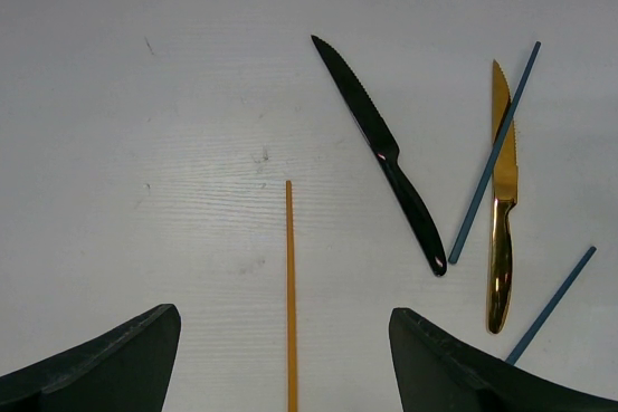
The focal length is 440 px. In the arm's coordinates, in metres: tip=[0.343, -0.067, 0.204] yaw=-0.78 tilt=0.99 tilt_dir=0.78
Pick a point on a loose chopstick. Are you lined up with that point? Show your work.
Loose chopstick: at (291, 304)
Going straight down, the gripper lands at: (288, 315)
Offset right in the image: about 0.001 m
Offset up in the image: about 0.008 m
Image right, in the arm's axes = (cos(yaw), sin(yaw)) = (cos(-0.78), sin(-0.78)) = (0.711, -0.703)
Image up, in the arm's axes = (-sin(yaw), cos(yaw)) = (0.703, 0.711)
Move = offset right * image right + offset up * image up = 0.001 * (0.711, -0.703) + 0.008 * (0.703, 0.711) = (0.006, 0.005) m
New position = tip + move = (0.343, -0.067) + (0.006, 0.005) = (0.349, -0.062) m
Distance to move = sqrt(0.006^2 + 0.005^2) = 0.008 m
Lined up (within 0.02 m)? 0.008 < 0.02, so yes
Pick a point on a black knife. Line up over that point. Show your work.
Black knife: at (388, 159)
Going straight down, the gripper lands at: (288, 315)
Offset right in the image: about 0.077 m
Offset up in the image: about 0.121 m
Image right, in the arm's axes = (cos(yaw), sin(yaw)) = (cos(-0.78), sin(-0.78)) = (0.711, -0.703)
Image up, in the arm's axes = (-sin(yaw), cos(yaw)) = (0.703, 0.711)
Move = offset right * image right + offset up * image up = 0.077 * (0.711, -0.703) + 0.121 * (0.703, 0.711) = (0.140, 0.032) m
New position = tip + move = (0.343, -0.067) + (0.140, 0.032) = (0.483, -0.035) m
Distance to move = sqrt(0.140^2 + 0.032^2) = 0.144 m
Lined up already (within 0.02 m)? 0.144 >= 0.02, so no
